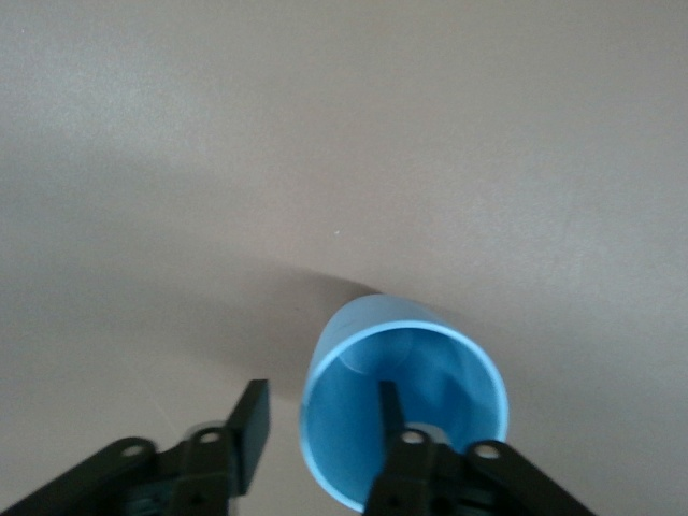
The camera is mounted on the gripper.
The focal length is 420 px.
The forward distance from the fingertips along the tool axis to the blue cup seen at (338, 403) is 4 cm.
